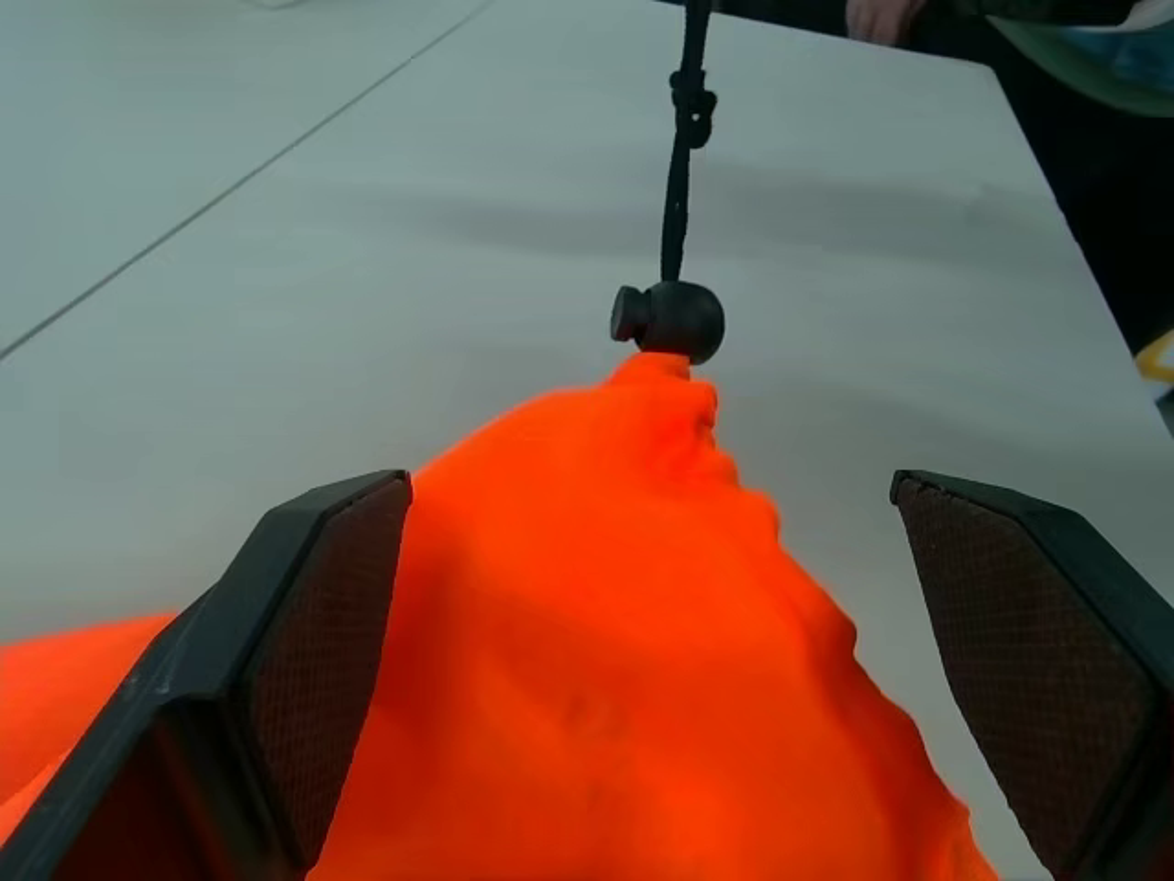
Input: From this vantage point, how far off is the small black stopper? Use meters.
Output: 0.140
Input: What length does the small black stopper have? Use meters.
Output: 0.022
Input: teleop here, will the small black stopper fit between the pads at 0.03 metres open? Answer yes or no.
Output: yes
